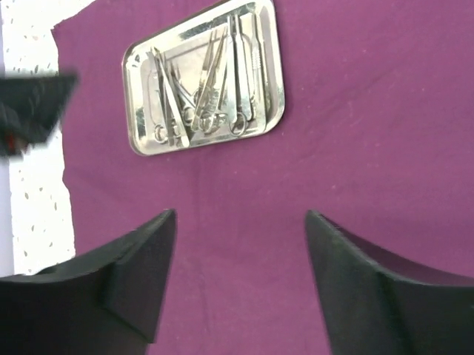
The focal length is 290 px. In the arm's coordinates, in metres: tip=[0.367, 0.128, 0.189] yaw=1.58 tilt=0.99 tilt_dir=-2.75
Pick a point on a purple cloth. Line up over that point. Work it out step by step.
Purple cloth: pixel (369, 148)
Spot straight below the gripper: (327, 200)
Gap right in the picture ≈ 0.041 m
Gap up in the picture ≈ 0.052 m
Picture right, in the arm's axes = (cos(yaw), sin(yaw)) = (cos(1.58), sin(1.58)) = (-0.009, 1.000)
Picture up, in the arm's axes = (-sin(yaw), cos(yaw)) = (-1.000, -0.009)
Move = gap right * picture right + gap up * picture up = 0.041 * (-0.009, 1.000) + 0.052 * (-1.000, -0.009) = (-0.052, 0.041) m
Goal = tip + move = (0.367, 0.128) + (-0.052, 0.041) = (0.315, 0.169) m
Distance to move = sqrt((-0.052)^2 + 0.041^2) = 0.066 m
Lined up to begin with (within 0.02 m)? 0.066 >= 0.02, so no
